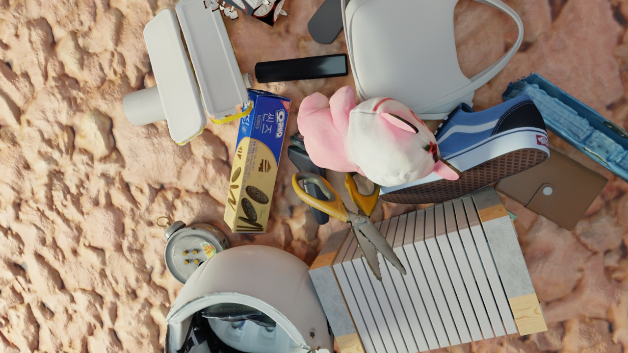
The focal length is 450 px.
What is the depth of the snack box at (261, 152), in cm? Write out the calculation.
Edges: (269, 92), (242, 233)
Actual size parallel to the image plane ≈ 21.1 cm
Apparent size = √((269 - 242)² + (233 - 92)²) = 144 px
Depth = focal length × actual size / apparent size = 450 × 21.1 / 144 = 65.9 cm
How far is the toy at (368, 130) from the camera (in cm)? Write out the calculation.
Edges: (297, 125), (458, 173)
Actual size parallel to the image plane ≈ 20.7 cm
Apparent size = √((458 - 297)² + (173 - 125)²) = 168 px
Depth = focal length × actual size / apparent size = 450 × 20.7 / 168 = 55.4 cm
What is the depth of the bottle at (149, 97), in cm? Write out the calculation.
Edges: (122, 104), (253, 86)
Actual size parallel to the image plane ≈ 19.7 cm
Apparent size = √((253 - 122)² + (104 - 86)²) = 132 px
Depth = focal length × actual size / apparent size = 450 × 19.7 / 132 = 67.2 cm
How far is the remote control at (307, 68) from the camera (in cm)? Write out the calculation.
Edges: (254, 73), (347, 64)
Actual size parallel to the image plane ≈ 13.5 cm
Apparent size = √((347 - 254)² + (73 - 64)²) = 93 px
Depth = focal length × actual size / apparent size = 450 × 13.5 / 93 = 65.3 cm
